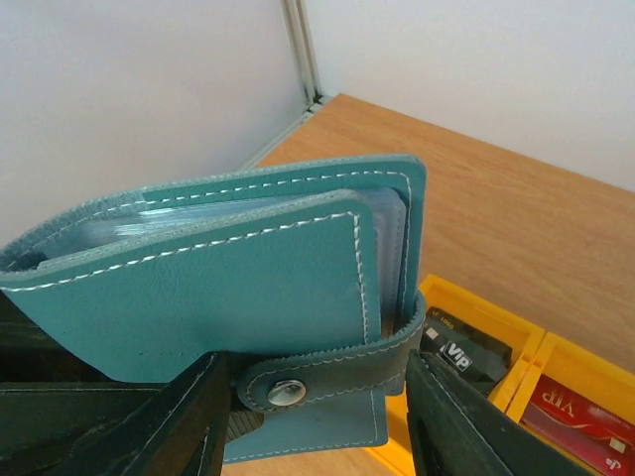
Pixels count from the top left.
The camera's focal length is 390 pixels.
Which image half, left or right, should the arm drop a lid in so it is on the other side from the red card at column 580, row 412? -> Left
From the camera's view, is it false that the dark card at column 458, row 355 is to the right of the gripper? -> No
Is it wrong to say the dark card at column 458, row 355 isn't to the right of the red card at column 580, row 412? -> No
